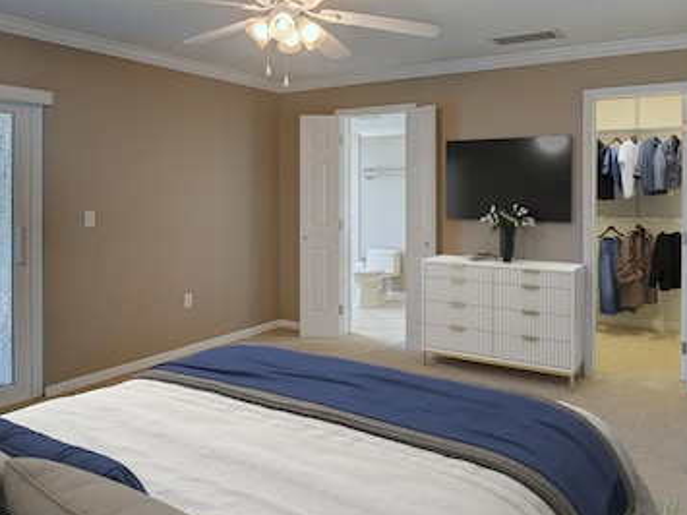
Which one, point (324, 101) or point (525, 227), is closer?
point (525, 227)

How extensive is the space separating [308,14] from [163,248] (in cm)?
267

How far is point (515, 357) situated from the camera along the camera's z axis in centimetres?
441

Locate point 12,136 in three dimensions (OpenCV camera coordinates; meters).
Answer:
(-2.07, -0.77, 3.86)

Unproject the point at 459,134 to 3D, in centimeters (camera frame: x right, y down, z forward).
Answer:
(97, -102, 492)

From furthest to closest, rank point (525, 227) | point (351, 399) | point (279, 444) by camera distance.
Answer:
point (525, 227) > point (351, 399) > point (279, 444)

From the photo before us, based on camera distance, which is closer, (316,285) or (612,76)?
(612,76)

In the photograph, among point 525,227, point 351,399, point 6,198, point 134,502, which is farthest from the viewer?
point 525,227

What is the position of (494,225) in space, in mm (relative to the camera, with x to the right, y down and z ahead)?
(1207, -262, 4774)

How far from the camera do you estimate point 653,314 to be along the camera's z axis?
6.09 m

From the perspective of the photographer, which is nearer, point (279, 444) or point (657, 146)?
point (279, 444)

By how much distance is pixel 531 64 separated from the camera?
4.52 metres

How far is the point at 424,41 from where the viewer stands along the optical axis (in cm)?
418

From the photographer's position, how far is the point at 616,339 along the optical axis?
5.65 m

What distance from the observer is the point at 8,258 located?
391cm

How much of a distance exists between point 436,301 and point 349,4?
234 cm

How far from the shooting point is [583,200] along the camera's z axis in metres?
4.44

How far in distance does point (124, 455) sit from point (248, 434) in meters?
0.33

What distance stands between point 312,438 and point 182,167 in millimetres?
3602

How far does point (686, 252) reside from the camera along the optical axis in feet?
13.5

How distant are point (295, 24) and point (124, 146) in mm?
2334

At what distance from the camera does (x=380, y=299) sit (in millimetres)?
7323

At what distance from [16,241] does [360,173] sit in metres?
4.88
